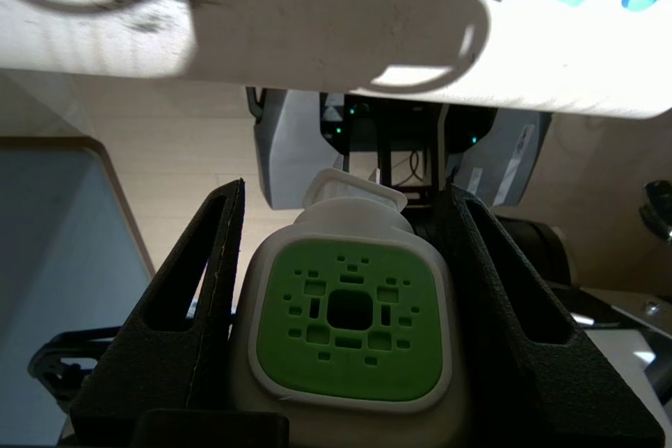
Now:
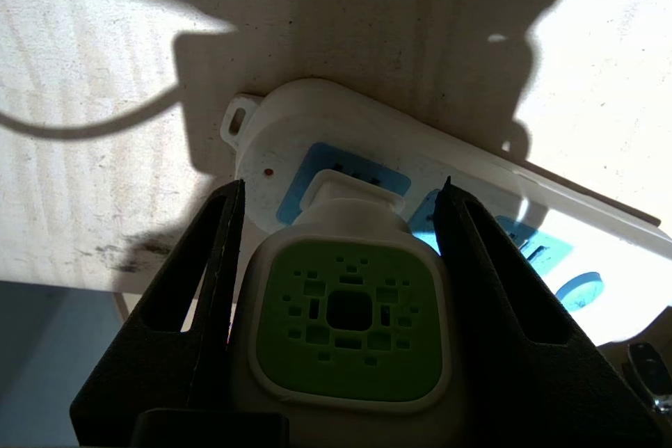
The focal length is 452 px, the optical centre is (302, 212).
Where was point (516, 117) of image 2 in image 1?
out of view
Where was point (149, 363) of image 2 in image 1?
on the gripper
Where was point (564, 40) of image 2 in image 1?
out of view
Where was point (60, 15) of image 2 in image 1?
out of view
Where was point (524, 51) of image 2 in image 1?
out of view
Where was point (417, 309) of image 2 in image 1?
on the gripper
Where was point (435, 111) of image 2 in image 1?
out of view
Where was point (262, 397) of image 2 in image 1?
on the gripper
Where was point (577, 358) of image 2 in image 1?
on the gripper
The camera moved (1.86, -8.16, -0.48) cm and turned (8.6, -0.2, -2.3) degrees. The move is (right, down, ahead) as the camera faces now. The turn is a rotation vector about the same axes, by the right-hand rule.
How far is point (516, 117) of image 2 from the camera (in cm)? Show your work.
Same point in image 1: out of view, so can't triangulate
Depth ≈ 16.4 cm
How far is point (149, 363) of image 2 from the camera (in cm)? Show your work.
Same point in image 1: it moves with the camera, so can't triangulate
Depth ≈ 6.9 cm
